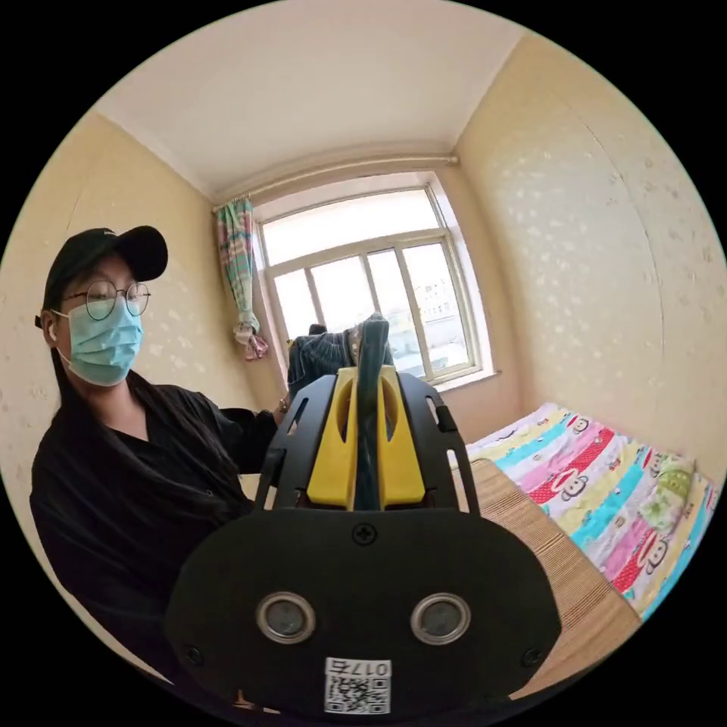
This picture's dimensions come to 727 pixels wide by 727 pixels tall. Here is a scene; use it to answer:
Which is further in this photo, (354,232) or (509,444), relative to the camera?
(354,232)

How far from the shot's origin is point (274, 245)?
1.86 m

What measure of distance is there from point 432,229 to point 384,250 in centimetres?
57.1

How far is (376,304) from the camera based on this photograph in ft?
6.34

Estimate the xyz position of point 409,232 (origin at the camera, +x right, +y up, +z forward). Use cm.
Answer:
(48.7, 138.0, 183.0)

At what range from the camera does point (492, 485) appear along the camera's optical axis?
36.27 inches

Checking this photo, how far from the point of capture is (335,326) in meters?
1.95

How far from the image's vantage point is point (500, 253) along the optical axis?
1567mm

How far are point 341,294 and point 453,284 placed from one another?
43.86 inches

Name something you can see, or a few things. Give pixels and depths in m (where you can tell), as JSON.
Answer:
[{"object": "jeans", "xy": [337, 351]}, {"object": "curtain", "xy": [238, 273], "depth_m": 1.534}, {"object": "window", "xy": [363, 280]}]

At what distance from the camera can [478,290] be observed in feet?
5.59

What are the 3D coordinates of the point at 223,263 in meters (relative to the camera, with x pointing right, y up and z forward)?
(-1.229, 0.970, 1.541)

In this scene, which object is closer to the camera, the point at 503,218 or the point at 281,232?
the point at 503,218

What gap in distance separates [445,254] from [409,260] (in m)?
0.40

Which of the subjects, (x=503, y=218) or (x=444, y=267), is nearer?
(x=503, y=218)

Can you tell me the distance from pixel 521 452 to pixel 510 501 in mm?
433

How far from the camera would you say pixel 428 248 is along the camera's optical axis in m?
1.89

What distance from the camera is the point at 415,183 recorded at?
171.8 cm
